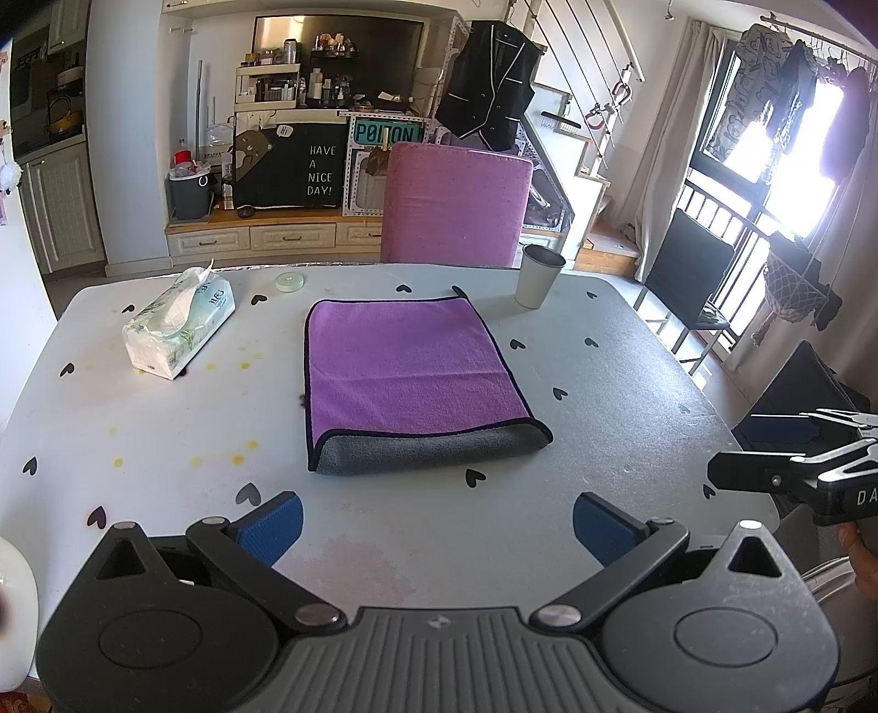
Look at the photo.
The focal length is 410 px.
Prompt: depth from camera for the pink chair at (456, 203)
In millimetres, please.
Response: The depth is 1869 millimetres.

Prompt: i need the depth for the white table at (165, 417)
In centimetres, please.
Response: Looks like 43.2 centimetres.

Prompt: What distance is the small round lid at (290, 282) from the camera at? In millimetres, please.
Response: 648 millimetres from the camera.

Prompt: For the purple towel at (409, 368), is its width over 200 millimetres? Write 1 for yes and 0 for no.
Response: 1

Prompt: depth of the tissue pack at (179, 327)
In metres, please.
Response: The camera is 0.460 metres from the tissue pack at (179, 327).

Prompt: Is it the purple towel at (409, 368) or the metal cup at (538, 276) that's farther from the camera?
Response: The metal cup is further away.

